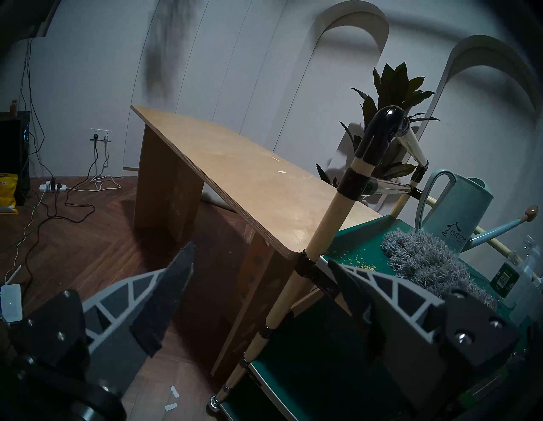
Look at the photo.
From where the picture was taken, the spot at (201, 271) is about 121 centimetres away.
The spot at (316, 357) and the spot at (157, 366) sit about 63 centimetres from each other.
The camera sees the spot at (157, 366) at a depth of 67 centimetres.
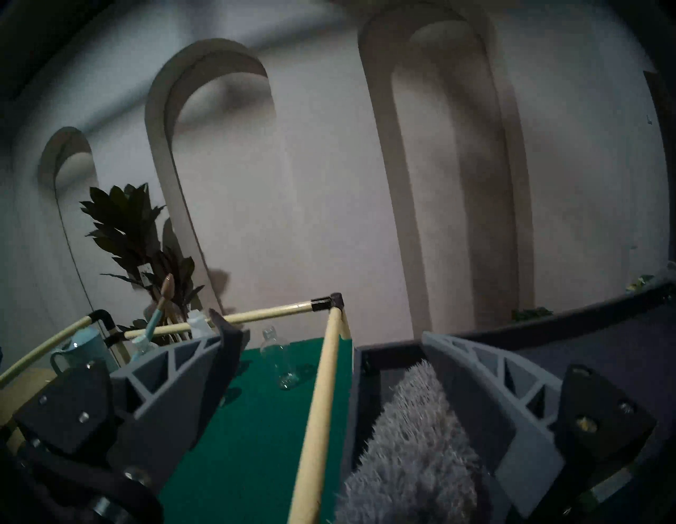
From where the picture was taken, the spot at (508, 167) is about 147 centimetres away.
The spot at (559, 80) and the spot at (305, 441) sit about 202 centimetres from each other.
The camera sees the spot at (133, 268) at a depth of 136 centimetres.
